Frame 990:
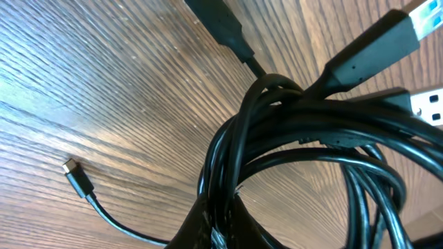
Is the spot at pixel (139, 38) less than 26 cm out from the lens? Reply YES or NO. YES
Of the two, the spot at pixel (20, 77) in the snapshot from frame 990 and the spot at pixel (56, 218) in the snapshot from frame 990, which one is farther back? the spot at pixel (56, 218) in the snapshot from frame 990
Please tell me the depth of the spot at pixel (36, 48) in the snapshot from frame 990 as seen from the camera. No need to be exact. 12 cm
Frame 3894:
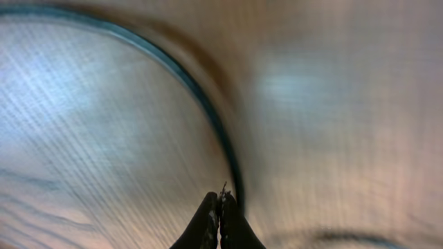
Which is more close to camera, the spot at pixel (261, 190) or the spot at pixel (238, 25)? the spot at pixel (238, 25)
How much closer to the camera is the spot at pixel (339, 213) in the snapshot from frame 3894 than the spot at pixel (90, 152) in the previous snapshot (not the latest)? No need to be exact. 4 cm
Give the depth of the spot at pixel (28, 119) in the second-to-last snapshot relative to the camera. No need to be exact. 14 cm
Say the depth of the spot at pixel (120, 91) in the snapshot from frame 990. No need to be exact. 14 cm
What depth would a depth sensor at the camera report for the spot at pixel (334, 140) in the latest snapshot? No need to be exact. 10 cm
